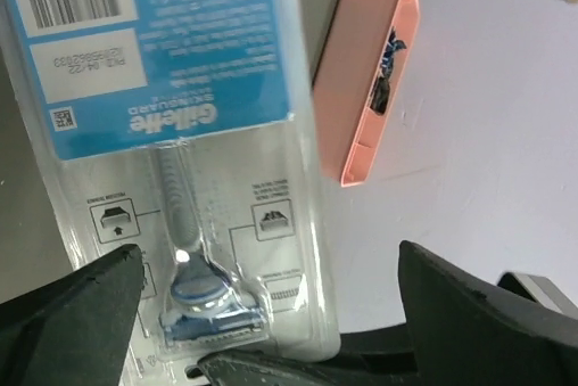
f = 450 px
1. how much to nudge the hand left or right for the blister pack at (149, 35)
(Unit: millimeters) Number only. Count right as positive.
-37
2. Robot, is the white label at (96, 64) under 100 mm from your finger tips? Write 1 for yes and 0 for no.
1
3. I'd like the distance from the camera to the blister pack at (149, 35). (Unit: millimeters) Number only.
135
